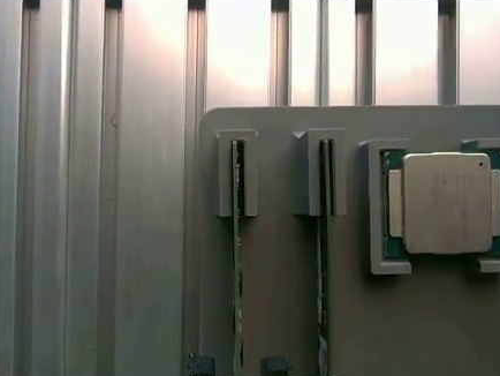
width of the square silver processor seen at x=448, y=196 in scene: 3.8 cm
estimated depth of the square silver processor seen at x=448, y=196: 19.1 cm
